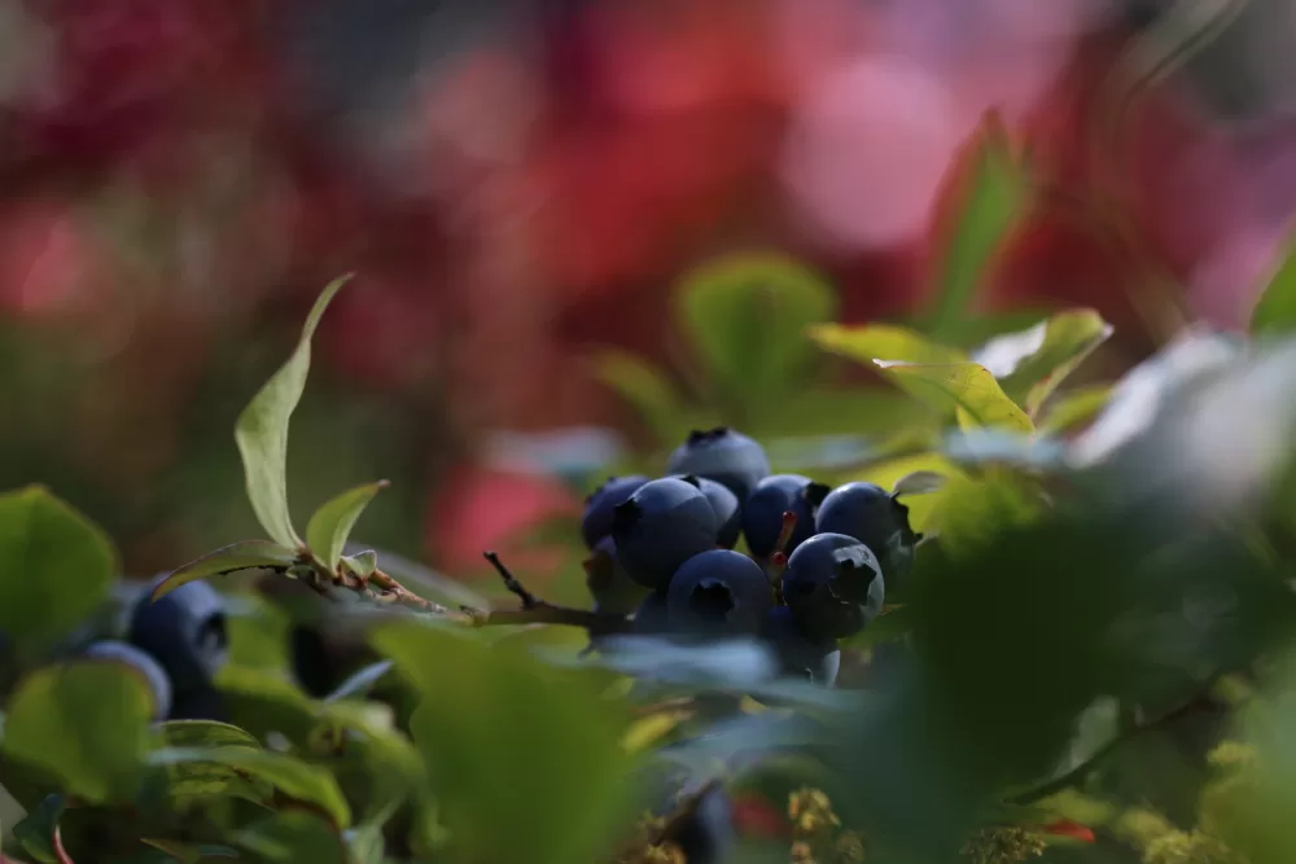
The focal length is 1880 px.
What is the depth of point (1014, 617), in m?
0.132
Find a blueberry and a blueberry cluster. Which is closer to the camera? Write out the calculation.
Blueberry: at (183, 634), depth ≈ 19.5 cm
Blueberry cluster: at (729, 586), depth ≈ 16.4 cm
Depths: 16.4 < 19.5
Answer: blueberry cluster
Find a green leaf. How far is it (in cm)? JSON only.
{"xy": [274, 430], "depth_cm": 16.8}
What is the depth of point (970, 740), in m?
0.133
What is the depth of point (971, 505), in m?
0.144
